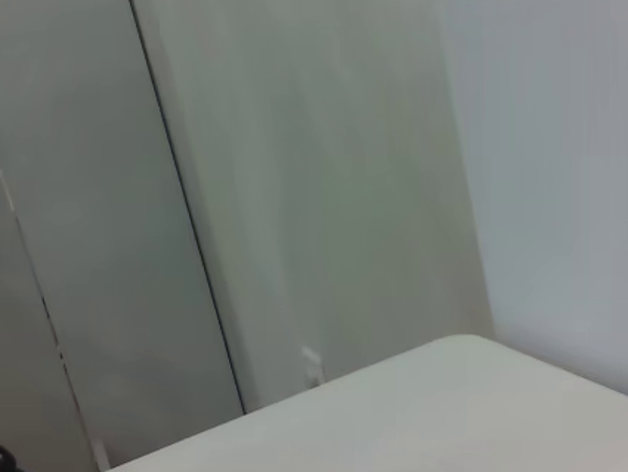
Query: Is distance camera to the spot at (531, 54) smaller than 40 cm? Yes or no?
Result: No.
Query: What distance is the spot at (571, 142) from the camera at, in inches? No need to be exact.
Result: It's about 24 in away.
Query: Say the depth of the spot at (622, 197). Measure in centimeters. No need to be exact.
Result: It's about 59 cm away.
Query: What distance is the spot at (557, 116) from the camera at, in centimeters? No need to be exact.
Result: Estimated at 62 cm.
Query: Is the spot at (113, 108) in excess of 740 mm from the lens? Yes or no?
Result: Yes.
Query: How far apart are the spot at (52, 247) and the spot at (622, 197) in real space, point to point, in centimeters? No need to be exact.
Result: Around 143 cm, point to point.
